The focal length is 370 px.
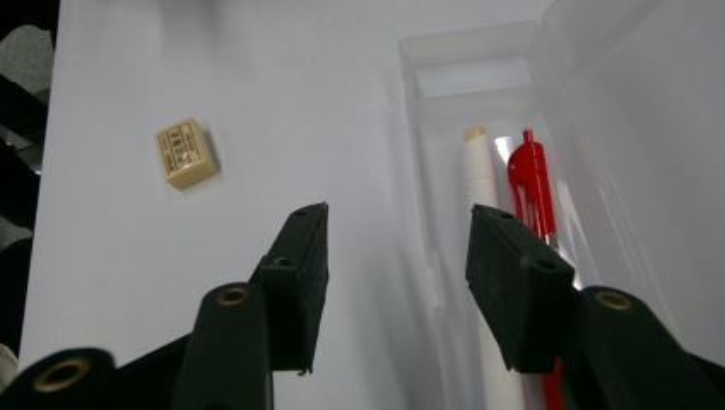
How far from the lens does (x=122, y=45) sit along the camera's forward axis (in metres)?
0.254

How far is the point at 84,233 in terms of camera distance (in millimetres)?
191

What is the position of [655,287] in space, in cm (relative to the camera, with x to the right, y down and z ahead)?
(11.5, 3.3, 14.4)

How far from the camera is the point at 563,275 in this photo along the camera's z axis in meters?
0.068

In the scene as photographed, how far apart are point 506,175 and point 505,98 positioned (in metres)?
0.038

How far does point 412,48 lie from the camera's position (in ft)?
0.648

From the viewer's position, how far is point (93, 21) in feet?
0.889

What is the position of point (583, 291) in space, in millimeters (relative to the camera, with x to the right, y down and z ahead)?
(41, 16, 68)

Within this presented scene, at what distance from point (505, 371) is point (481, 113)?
4.69 inches

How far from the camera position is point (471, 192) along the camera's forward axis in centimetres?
16.2

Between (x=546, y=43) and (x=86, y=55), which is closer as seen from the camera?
(x=546, y=43)

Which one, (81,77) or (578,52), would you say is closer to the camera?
(578,52)

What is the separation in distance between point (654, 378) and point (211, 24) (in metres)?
0.286

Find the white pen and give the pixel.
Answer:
(479, 171)

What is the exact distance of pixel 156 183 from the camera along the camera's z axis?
19.8cm

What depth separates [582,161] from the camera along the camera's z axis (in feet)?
0.559

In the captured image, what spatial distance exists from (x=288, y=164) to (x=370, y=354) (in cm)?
10.1

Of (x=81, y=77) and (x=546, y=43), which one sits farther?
(x=81, y=77)
